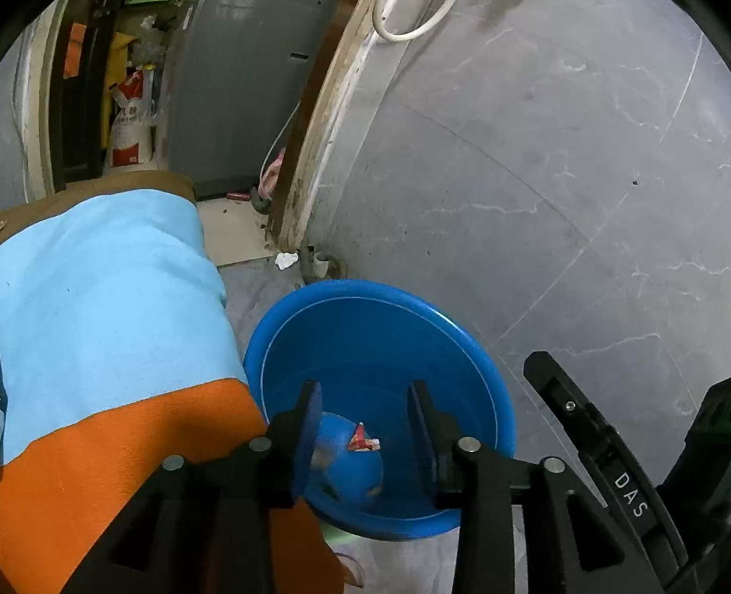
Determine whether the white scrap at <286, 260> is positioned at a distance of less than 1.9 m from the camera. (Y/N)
Y.
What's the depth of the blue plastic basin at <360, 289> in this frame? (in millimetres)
336 mm.
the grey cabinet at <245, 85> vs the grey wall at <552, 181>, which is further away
The grey cabinet.
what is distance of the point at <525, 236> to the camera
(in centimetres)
47.8 cm.
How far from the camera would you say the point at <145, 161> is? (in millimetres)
1037 mm.
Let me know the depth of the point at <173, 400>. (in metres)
0.082 m.
